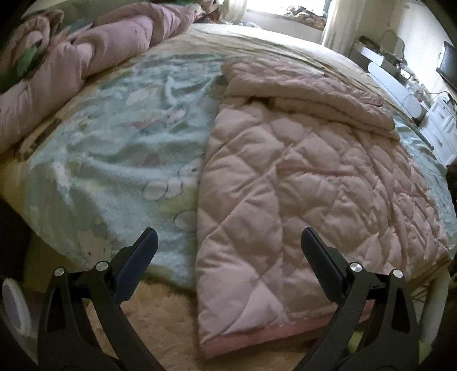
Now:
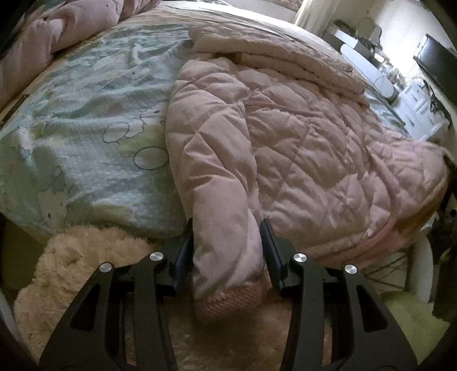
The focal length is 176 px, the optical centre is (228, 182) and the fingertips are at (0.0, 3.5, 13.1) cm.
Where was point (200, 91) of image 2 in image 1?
[232, 159]
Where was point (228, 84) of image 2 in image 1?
[260, 145]
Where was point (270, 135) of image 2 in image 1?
[300, 205]
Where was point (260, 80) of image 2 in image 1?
[294, 133]
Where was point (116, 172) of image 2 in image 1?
[157, 232]
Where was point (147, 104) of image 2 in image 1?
[184, 158]
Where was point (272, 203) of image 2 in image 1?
[294, 271]
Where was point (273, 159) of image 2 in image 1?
[300, 230]
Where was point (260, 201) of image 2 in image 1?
[282, 269]
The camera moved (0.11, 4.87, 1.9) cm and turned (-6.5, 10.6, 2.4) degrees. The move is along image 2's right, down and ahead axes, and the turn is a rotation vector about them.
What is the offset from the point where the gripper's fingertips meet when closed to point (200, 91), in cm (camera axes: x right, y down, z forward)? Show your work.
Same point in image 1: (232, 159)
Lens distortion: too large to triangulate
Depth by eye ~ 17.6 cm
Right of the camera ~ -3.1 cm
Down from the camera ~ -10.1 cm
From the fingertips = (right, down, depth) - fingertips = (-3.1, -10.1, 17.6) - (0.0, 3.5, 13.1) = (-3.1, -13.6, 4.5) cm
If I closed now, would that point be between the fingertips? no
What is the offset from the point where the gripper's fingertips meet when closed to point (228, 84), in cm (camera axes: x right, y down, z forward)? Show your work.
Same point in image 1: (260, 145)
Lens distortion: too large to triangulate
Depth by eye ~ 19.5 cm
Right of the camera ~ 0.0 cm
Down from the camera ~ -12.2 cm
From the fingertips = (right, down, depth) - fingertips = (0.0, -12.2, 19.5) - (0.0, 3.5, 13.1) = (0.0, -15.7, 6.4) cm
If I closed now, would that point be between the fingertips? no
